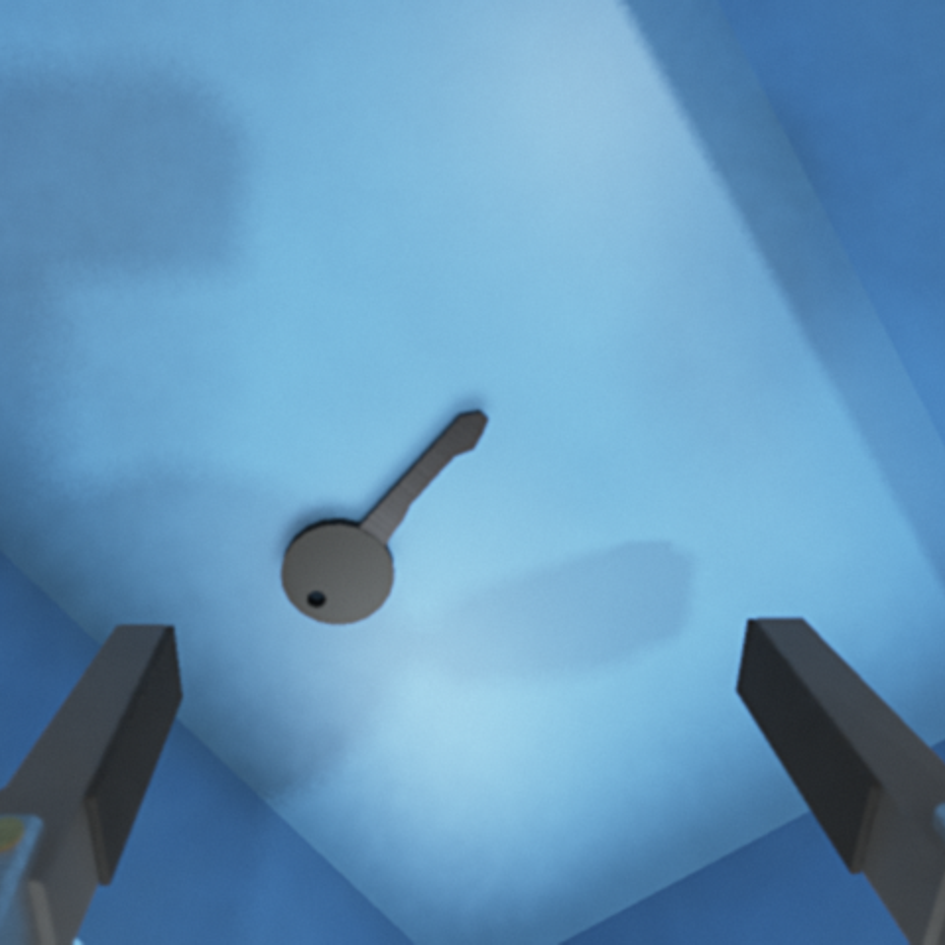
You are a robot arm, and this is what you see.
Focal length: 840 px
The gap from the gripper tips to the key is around 38 millimeters.
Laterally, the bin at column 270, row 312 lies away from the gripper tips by 33 millimeters left.
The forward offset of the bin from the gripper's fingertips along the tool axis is 35 millimeters.
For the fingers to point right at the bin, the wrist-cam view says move up.
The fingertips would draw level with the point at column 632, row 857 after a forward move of 40 millimeters.
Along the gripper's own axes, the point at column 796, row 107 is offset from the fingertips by 53 millimeters right, 84 millimeters up and 28 millimeters forward.
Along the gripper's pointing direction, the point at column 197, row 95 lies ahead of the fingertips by 34 millimeters.
